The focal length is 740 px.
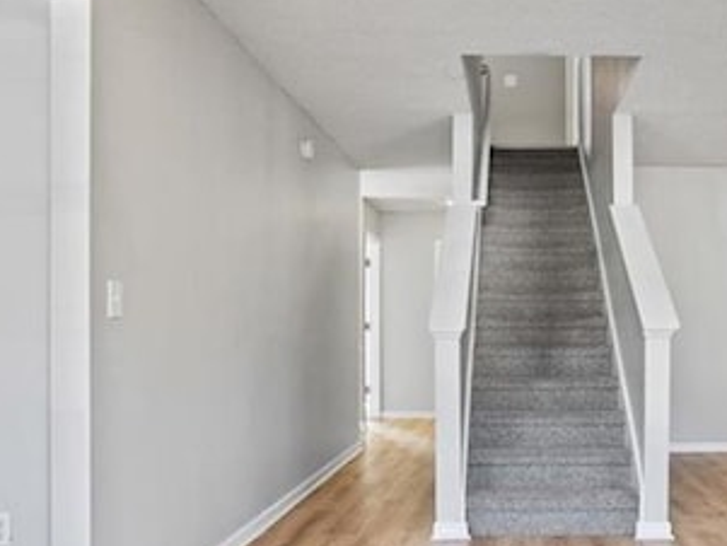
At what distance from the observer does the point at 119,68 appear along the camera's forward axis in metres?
2.78

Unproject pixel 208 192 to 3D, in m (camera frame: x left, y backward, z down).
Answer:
(0.64, -3.47, -0.34)

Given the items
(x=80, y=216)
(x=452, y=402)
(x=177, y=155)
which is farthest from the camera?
(x=452, y=402)

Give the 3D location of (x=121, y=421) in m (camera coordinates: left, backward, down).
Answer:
(0.80, -2.71, 0.52)

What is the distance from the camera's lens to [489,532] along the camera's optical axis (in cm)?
373

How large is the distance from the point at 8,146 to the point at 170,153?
1.72 ft

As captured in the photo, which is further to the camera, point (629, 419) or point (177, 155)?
point (629, 419)

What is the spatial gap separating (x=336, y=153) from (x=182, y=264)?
2.79 m

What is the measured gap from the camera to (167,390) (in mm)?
3038

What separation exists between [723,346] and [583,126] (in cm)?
233

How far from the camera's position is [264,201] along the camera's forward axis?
4177 millimetres

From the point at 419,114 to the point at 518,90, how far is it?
12.7ft

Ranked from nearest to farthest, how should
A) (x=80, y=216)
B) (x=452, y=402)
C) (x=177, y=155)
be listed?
(x=80, y=216) < (x=177, y=155) < (x=452, y=402)

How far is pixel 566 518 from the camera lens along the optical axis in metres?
3.68

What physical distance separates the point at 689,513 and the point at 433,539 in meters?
1.53

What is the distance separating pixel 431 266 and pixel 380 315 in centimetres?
83

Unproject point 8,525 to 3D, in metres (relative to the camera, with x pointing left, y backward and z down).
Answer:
(1.19, -2.78, 0.88)

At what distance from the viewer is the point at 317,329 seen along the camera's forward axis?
5204 mm

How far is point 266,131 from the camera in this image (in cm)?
424

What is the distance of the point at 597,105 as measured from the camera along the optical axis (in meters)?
5.64

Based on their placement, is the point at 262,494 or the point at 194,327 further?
the point at 262,494

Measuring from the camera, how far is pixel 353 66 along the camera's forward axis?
408cm

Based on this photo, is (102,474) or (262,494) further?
(262,494)
